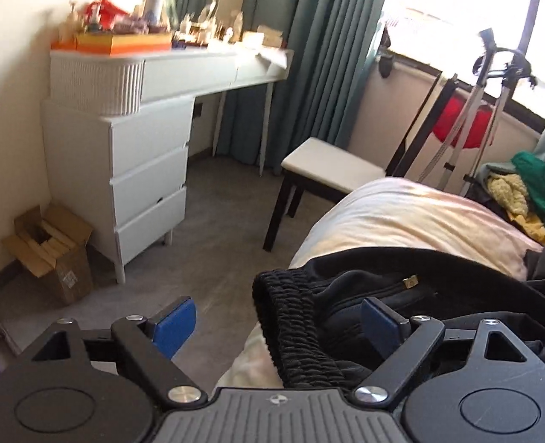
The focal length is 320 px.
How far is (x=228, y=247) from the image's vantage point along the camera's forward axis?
137.5 centimetres

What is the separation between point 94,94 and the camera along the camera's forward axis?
2.361 feet

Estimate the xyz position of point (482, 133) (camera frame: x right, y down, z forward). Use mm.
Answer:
(940, -402, 1161)

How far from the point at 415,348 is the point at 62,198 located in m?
1.210

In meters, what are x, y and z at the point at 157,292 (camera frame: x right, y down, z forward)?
(-0.418, 0.257, 1.084)

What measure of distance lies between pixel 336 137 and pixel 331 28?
633 millimetres

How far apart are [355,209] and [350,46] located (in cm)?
131.7

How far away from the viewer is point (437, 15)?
1.404 metres

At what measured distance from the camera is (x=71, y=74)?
726 millimetres

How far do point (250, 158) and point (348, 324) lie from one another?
1.782 meters

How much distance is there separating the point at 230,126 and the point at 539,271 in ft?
6.040

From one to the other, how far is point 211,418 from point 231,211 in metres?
1.553

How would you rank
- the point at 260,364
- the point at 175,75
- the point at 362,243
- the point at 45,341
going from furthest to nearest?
the point at 175,75
the point at 362,243
the point at 260,364
the point at 45,341

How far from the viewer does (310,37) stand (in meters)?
1.549

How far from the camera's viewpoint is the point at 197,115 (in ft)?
5.716

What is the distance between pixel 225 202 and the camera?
64.85 inches

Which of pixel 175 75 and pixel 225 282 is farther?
pixel 225 282

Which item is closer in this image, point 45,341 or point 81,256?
point 45,341

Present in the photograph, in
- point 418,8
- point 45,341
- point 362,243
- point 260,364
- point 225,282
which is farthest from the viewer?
point 418,8

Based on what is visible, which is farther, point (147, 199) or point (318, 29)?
point (318, 29)

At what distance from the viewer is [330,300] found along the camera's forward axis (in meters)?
0.316

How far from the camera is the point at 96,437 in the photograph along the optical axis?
4.3 cm

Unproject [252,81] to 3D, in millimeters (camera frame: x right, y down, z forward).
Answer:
(-92, -621, 1322)
